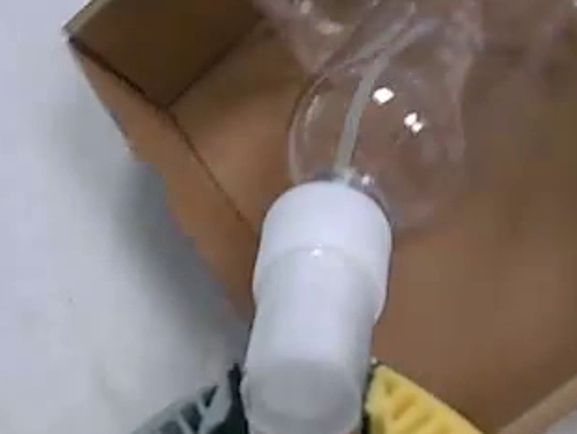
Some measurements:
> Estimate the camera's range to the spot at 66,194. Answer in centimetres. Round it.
24 cm.
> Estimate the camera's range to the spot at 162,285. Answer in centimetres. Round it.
23 cm.
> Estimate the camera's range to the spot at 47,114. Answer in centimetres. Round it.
25 cm.
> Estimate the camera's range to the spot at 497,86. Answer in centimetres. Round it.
22 cm.
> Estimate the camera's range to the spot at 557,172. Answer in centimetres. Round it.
21 cm.
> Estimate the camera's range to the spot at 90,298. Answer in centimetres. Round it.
24 cm.
